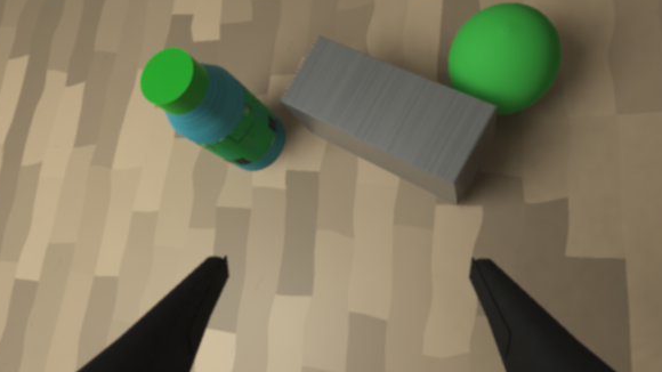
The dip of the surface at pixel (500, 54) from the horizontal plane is 23°.
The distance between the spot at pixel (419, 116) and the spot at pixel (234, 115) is 0.10 m.
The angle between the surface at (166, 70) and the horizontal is 0°.
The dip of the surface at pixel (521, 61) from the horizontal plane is 35°.
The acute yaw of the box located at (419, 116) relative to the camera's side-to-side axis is 32°.
